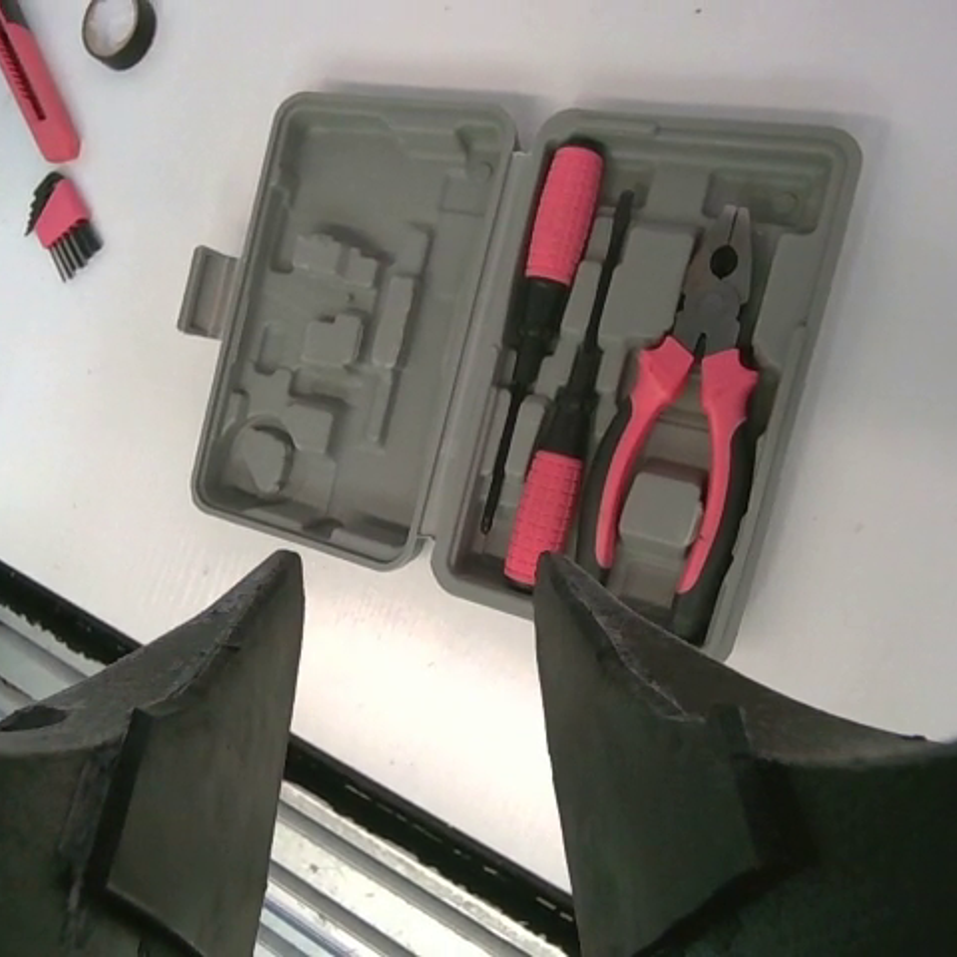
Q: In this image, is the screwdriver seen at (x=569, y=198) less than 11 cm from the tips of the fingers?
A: No.
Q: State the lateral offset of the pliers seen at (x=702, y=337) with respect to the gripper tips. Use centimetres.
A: Right: 10.6 cm.
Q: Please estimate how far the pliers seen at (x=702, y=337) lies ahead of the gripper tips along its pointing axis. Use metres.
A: 0.142 m.
